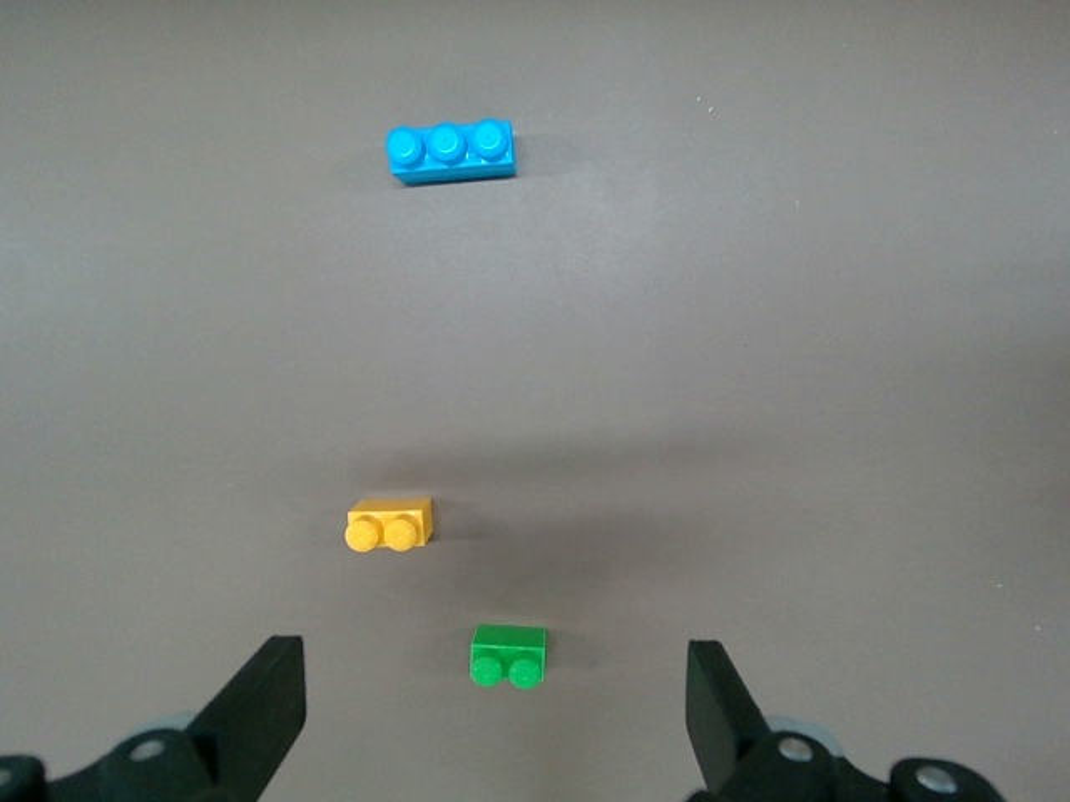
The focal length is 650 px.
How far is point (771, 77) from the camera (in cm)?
51.3
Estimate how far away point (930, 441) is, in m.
0.551
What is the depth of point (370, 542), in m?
0.519
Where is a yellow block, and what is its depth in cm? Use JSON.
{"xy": [398, 525], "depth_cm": 51.8}
